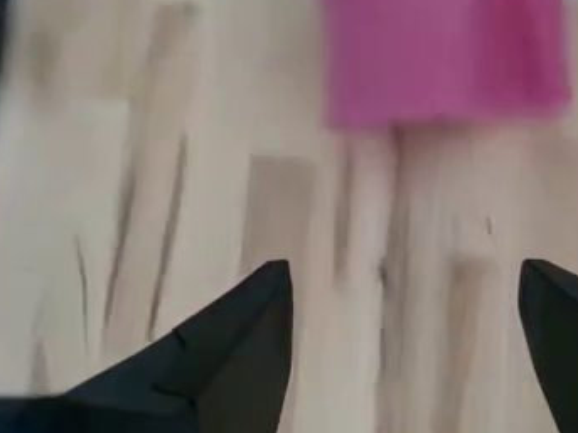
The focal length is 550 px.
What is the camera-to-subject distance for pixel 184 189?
1.231 ft

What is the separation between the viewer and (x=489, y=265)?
1.092ft

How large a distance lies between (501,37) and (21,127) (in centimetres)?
33.2

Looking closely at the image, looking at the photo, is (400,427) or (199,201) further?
(199,201)

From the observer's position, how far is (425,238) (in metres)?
0.342

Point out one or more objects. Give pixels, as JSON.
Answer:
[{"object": "bandage", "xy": [437, 14]}]

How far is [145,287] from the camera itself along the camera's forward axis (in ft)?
1.233

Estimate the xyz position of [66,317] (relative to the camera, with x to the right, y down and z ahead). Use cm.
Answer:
(-14.6, 6.7, 38.4)

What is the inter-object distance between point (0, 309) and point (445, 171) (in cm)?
31.2

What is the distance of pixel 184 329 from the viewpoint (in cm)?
7.6

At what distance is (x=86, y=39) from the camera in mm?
397

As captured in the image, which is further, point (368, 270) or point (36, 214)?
point (36, 214)

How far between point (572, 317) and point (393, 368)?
0.274 m

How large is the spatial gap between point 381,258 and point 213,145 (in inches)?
5.35

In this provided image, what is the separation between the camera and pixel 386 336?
1.125 feet

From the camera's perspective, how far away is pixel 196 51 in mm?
381

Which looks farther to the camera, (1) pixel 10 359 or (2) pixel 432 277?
(1) pixel 10 359

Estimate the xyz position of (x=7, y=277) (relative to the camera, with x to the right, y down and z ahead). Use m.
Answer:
(-0.188, 0.040, 0.394)
